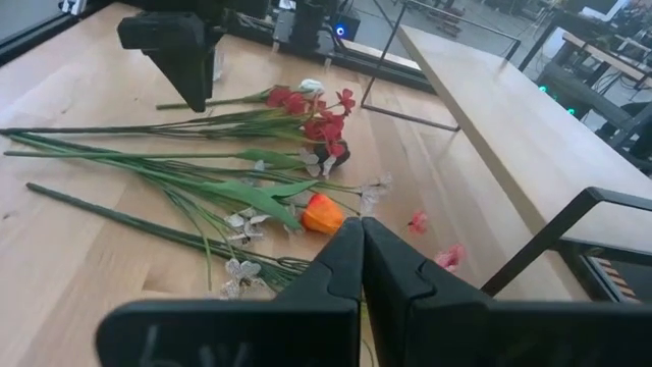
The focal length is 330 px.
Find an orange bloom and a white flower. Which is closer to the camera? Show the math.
Orange bloom: pixel (322, 217), depth ≈ 32.0 cm
White flower: pixel (307, 88), depth ≈ 51.5 cm
Comparison: 32.0 < 51.5
Answer: orange bloom
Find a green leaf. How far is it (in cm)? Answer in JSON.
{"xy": [231, 189], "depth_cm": 31.9}
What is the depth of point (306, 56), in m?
0.665
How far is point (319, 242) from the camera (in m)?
0.324
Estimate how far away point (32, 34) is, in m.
0.430
